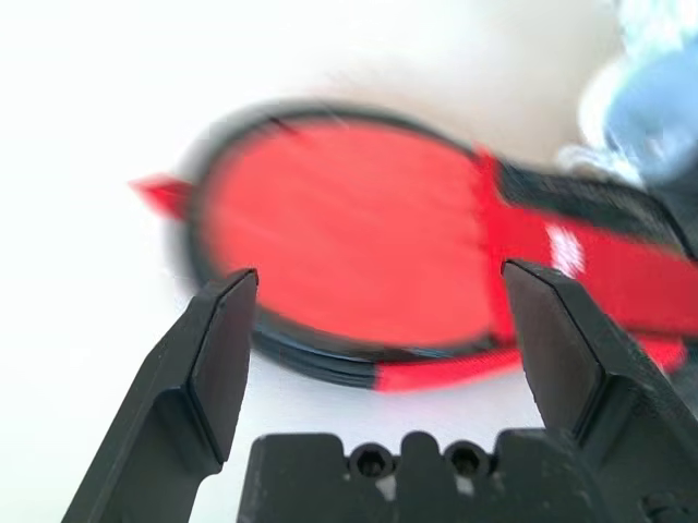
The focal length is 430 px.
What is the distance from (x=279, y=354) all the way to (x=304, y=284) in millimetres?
35

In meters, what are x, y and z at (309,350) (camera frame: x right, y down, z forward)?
(-0.017, 0.038, 0.189)

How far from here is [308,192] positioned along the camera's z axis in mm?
241

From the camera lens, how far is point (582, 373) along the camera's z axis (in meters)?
0.079

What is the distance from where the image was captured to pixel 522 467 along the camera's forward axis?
0.185 feet

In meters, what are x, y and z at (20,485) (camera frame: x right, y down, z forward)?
(-0.115, 0.078, 0.150)

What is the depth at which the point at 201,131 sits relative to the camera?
0.272m

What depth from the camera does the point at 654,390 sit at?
68 mm

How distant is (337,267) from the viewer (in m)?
0.217

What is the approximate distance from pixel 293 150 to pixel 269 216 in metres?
0.054

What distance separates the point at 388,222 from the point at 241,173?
3.39 inches

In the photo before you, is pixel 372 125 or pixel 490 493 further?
pixel 372 125

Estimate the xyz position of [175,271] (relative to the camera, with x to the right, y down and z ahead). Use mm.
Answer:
(-86, 4, 212)

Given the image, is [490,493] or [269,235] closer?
[490,493]

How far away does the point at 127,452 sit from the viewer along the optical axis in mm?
64

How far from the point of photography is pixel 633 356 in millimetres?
75

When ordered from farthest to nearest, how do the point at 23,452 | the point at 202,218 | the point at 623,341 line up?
the point at 202,218 > the point at 23,452 > the point at 623,341

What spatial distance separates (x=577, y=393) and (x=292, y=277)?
14.7cm

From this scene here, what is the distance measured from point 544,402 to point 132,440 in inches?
3.23

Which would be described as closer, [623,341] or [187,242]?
[623,341]

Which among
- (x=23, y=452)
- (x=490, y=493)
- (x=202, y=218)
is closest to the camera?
(x=490, y=493)

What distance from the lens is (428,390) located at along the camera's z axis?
205 millimetres
